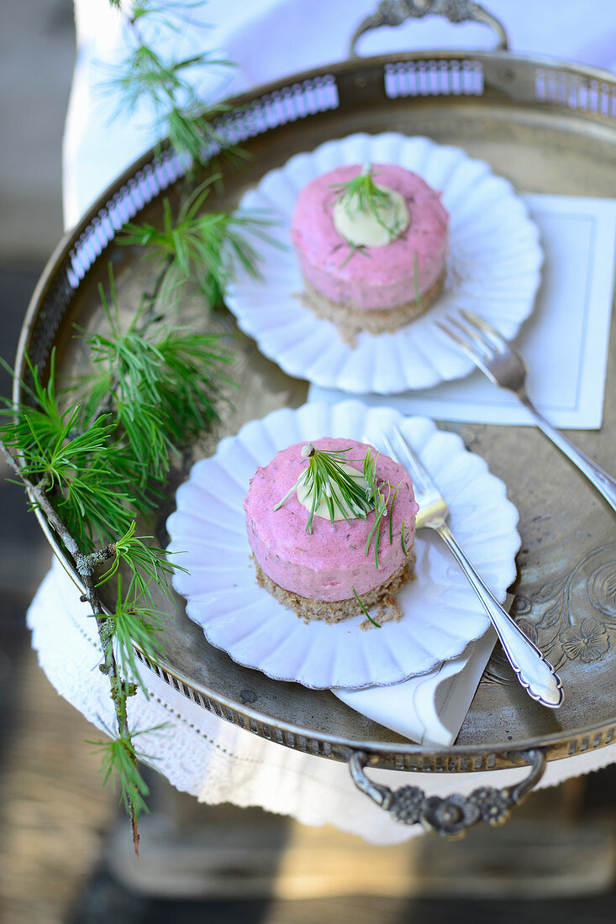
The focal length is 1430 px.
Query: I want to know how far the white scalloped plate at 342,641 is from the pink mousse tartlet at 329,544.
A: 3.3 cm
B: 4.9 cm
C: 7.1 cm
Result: B
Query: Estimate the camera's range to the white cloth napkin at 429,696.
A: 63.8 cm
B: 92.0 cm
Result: A
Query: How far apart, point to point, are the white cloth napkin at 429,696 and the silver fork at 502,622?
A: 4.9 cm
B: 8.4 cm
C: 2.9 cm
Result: A
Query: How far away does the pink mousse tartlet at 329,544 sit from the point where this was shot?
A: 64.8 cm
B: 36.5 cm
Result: A
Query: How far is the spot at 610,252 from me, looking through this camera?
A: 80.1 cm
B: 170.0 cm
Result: A
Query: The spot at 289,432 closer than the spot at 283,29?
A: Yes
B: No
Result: A
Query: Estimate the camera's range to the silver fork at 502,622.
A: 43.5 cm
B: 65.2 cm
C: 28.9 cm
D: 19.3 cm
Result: B
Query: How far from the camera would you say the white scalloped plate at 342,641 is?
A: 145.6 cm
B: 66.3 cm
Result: B
